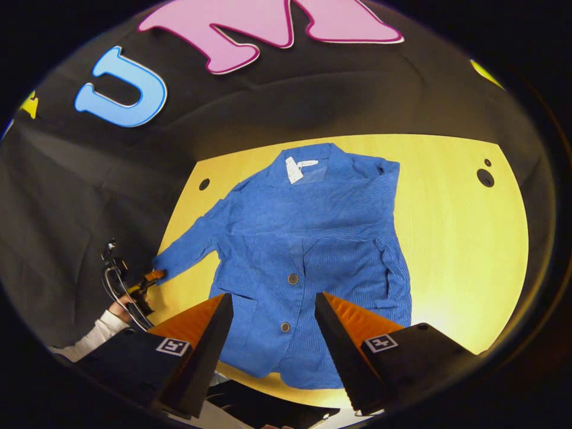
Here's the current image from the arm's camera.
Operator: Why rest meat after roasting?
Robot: Resting lets the juices settle so that less is lost when the meat is cut.
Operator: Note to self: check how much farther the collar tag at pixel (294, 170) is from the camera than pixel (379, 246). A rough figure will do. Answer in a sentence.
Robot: Relative to pixel (379, 246), the collar tag at pixel (294, 170) is further back by 0.18 metres.
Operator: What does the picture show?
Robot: A blue button-up jacket lies on a yellowish tabletop, with two gripper fingers in the foreground and another gripper at its sleeve.
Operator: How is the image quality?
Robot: Fairly clear, with wide-angle distortion and dark edges.
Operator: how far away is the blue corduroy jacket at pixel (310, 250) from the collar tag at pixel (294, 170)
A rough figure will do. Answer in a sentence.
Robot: Taking depth into account, the collar tag at pixel (294, 170) and the blue corduroy jacket at pixel (310, 250) are 0.25 metres apart.
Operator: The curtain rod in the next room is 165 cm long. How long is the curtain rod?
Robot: The curtain rod is 165 cm long.
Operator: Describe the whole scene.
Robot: A blue jacket is spread on a light yellow table, with one sleeve stretched out to the left, where a hand-held gripper is at its cuff. Dark fabric hangs behind the table, decorated with large pink and blue letters. Two black and orange gripper fingers reach in from the bottom.
